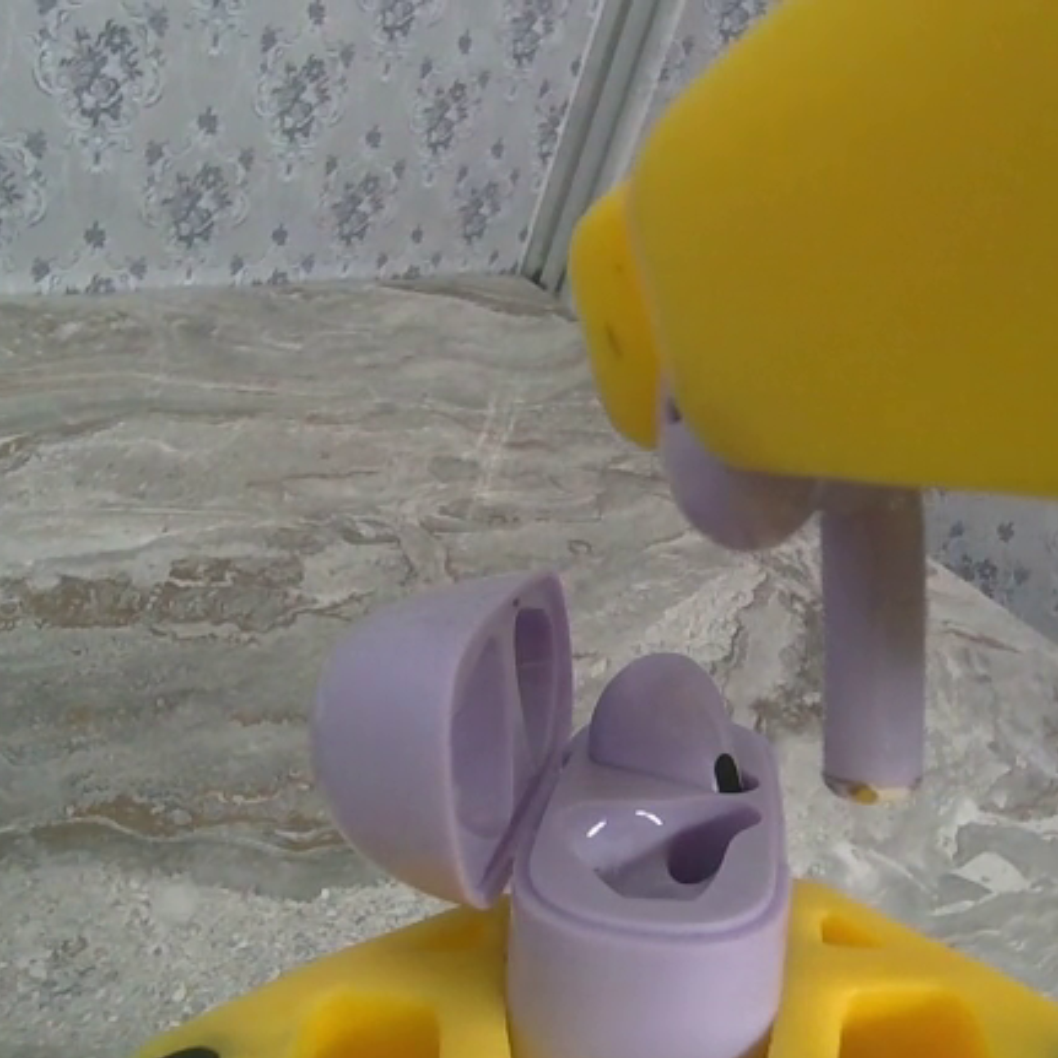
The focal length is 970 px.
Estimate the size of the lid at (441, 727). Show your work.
Physical size ≈ 2.2 cm
Opposite edges: (441, 587), (441, 897)
Size in the image = 897 − 587 = 310 px
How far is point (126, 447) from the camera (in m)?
0.400
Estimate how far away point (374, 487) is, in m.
0.443
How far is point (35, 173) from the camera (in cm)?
46.1
